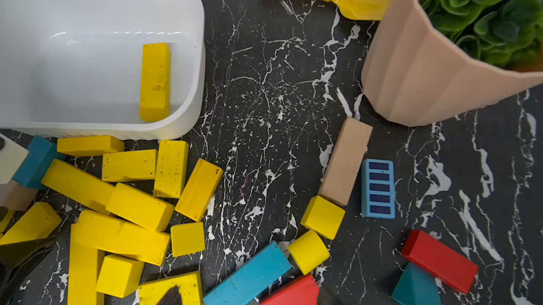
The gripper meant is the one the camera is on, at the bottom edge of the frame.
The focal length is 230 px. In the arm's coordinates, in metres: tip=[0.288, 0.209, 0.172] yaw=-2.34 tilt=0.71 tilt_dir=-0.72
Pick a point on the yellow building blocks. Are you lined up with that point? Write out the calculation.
Yellow building blocks: at (121, 233)
Spot straight below the gripper: (257, 258)
Gap right in the picture ≈ -0.139 m
Gap up in the picture ≈ 0.021 m
Picture right, in the arm's axes = (cos(yaw), sin(yaw)) = (cos(-2.34), sin(-2.34)) = (-0.696, -0.718)
Picture up, in the arm's axes = (-sin(yaw), cos(yaw)) = (0.718, -0.696)
Move = gap right × picture right + gap up × picture up = -0.139 × (-0.696, -0.718) + 0.021 × (0.718, -0.696) = (0.112, 0.085) m
Target = tip + move = (0.288, 0.209) + (0.112, 0.085) = (0.400, 0.294) m
Length of the move = √(0.112² + 0.085²) = 0.141 m
Lined up (within 0.02 m)? 0.141 ≥ 0.02, so no
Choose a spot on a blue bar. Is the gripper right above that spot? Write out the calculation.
Blue bar: at (245, 284)
Spot straight below the gripper: (257, 258)
Gap right in the picture ≈ -0.011 m
Gap up in the picture ≈ -0.023 m
Picture right, in the arm's axes = (cos(yaw), sin(yaw)) = (cos(-2.34), sin(-2.34)) = (-0.696, -0.718)
Picture up, in the arm's axes = (-sin(yaw), cos(yaw)) = (0.718, -0.696)
Move = gap right × picture right + gap up × picture up = -0.011 × (-0.696, -0.718) + (-0.023) × (0.718, -0.696) = (-0.009, 0.024) m
Target = tip + move = (0.288, 0.209) + (-0.009, 0.024) = (0.279, 0.233) m
Length of the move = √((-0.009)² + 0.024²) = 0.026 m
Lined up (within 0.02 m)? 0.026 ≥ 0.02, so no
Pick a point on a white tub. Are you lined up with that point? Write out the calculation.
White tub: at (88, 130)
Spot straight below the gripper: (257, 258)
Gap right in the picture ≈ -0.160 m
Gap up in the picture ≈ 0.109 m
Picture right, in the arm's axes = (cos(yaw), sin(yaw)) = (cos(-2.34), sin(-2.34)) = (-0.696, -0.718)
Picture up, in the arm's axes = (-sin(yaw), cos(yaw)) = (0.718, -0.696)
Move = gap right × picture right + gap up × picture up = -0.160 × (-0.696, -0.718) + 0.109 × (0.718, -0.696) = (0.190, 0.039) m
Target = tip + move = (0.288, 0.209) + (0.190, 0.039) = (0.478, 0.248) m
Length of the move = √(0.190² + 0.039²) = 0.194 m
Lined up (within 0.02 m)? 0.194 ≥ 0.02, so no
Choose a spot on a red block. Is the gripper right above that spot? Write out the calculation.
Red block: at (288, 303)
Spot straight below the gripper: (257, 258)
Gap right in the picture ≈ 0.030 m
Gap up in the picture ≈ -0.039 m
Picture right, in the arm's axes = (cos(yaw), sin(yaw)) = (cos(-2.34), sin(-2.34)) = (-0.696, -0.718)
Picture up, in the arm's axes = (-sin(yaw), cos(yaw)) = (0.718, -0.696)
Move = gap right × picture right + gap up × picture up = 0.030 × (-0.696, -0.718) + (-0.039) × (0.718, -0.696) = (-0.049, 0.006) m
Target = tip + move = (0.288, 0.209) + (-0.049, 0.006) = (0.239, 0.215) m
Length of the move = √((-0.049)² + 0.006²) = 0.049 m
Lined up (within 0.02 m)? 0.049 ≥ 0.02, so no
